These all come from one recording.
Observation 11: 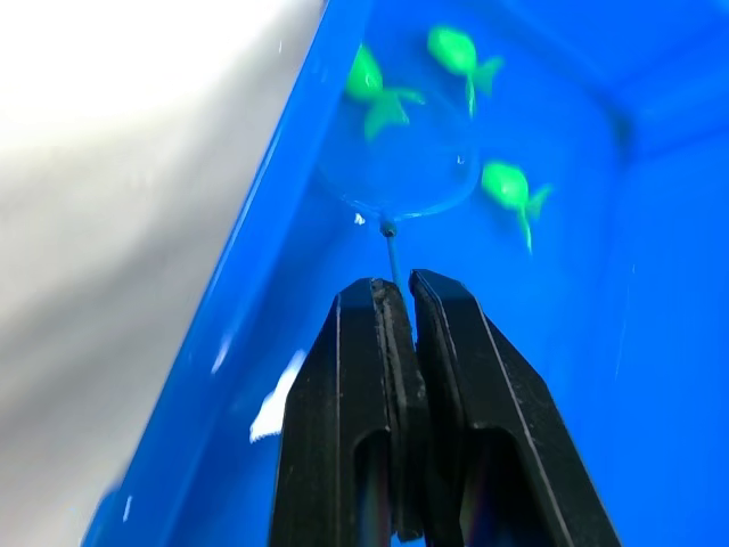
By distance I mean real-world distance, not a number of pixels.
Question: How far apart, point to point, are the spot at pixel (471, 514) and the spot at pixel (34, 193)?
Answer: 6.0in

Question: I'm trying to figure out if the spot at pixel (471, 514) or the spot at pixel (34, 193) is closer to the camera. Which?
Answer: The spot at pixel (471, 514)

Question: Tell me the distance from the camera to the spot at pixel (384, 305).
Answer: 3.1in

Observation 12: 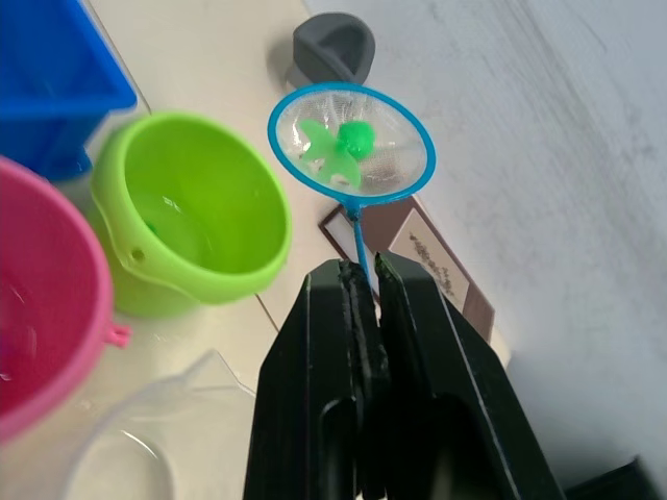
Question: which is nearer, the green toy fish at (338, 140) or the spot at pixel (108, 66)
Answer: The green toy fish at (338, 140)

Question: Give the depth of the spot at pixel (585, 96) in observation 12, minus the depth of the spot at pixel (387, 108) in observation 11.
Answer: 14.1in

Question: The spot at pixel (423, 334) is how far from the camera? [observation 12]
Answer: 2.5in

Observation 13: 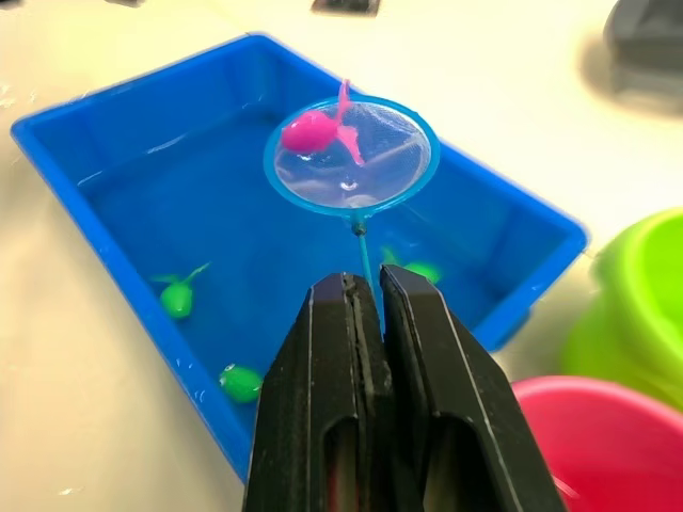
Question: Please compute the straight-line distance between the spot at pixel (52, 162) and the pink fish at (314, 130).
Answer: 7.6in

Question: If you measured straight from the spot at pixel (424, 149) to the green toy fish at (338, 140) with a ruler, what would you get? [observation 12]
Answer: 1.7in

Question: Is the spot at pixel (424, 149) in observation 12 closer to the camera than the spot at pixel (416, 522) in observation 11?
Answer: No

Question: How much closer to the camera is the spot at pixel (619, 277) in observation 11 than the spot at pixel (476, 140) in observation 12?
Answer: 15.9in

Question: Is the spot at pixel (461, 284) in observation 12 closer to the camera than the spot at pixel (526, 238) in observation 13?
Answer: No

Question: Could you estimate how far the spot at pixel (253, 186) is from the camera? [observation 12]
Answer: 11.3in

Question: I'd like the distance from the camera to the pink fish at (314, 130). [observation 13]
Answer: 7.3in

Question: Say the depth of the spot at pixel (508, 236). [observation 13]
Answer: 9.6in

